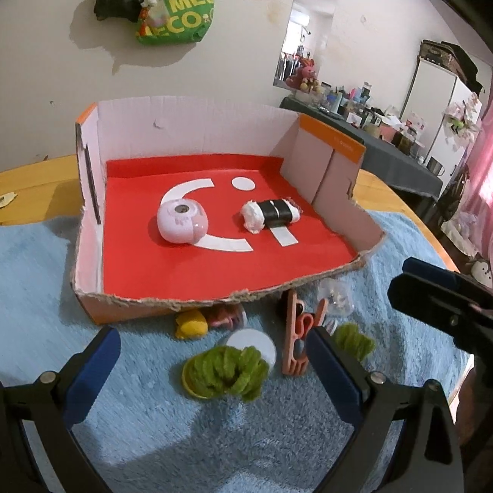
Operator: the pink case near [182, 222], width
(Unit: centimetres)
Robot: 4.6 cm
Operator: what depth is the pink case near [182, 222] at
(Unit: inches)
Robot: 7.6 in
